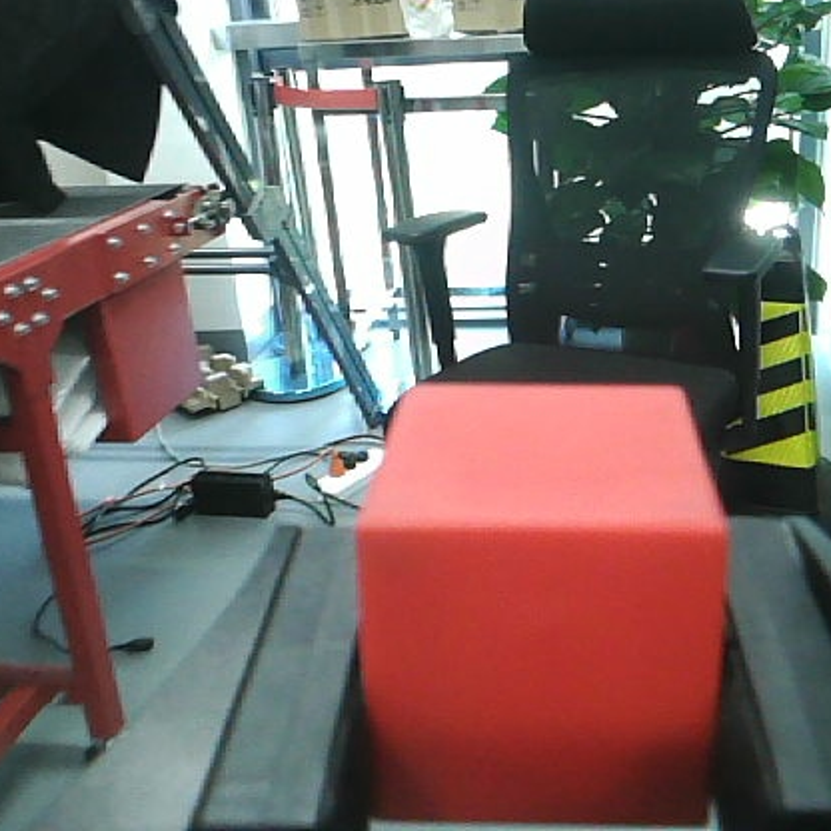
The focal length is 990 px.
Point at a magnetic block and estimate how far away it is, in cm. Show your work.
Pixel: (540, 600)
Endpoints: (359, 602), (727, 606)
Size in the image = sqrt((727 - 359)**2 + (606 - 602)**2) = 368 px
Actual size ~ 3.0 cm
Depth = focal length * actual size / size in the image = 990 * 3.0 / 368 = 8.1 cm
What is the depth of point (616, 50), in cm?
168.5
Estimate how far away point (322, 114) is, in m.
2.407
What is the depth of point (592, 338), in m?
1.767
